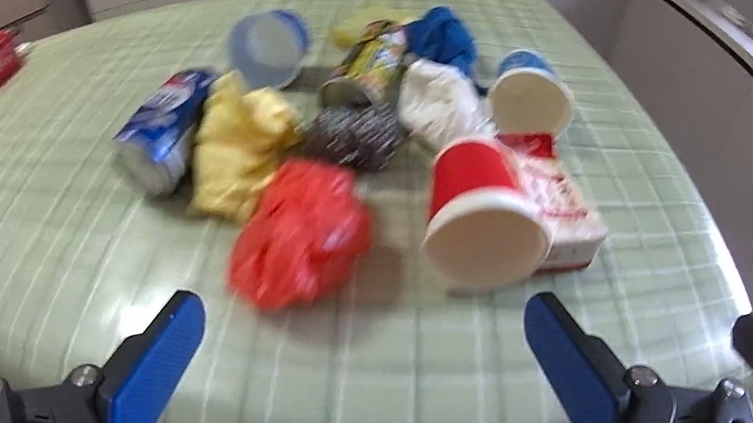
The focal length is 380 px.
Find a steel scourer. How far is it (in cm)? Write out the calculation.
Location: (356, 135)
Opposite edges: (313, 120), (400, 146)
Size in pixels = √((400 - 313)² + (146 - 120)²) = 91 px
Real size ≈ 6.5 cm
Depth = focal length × real size / size in pixels = 380 × 6.5 / 91 = 27.1 cm
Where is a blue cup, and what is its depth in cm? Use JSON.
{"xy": [534, 95], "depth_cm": 26.7}
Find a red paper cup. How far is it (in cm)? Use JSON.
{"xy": [481, 216], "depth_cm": 16.5}
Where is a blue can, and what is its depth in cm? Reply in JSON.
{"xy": [163, 135], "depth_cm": 23.8}
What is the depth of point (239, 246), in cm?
18.9
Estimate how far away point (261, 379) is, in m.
0.169
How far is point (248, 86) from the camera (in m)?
0.381
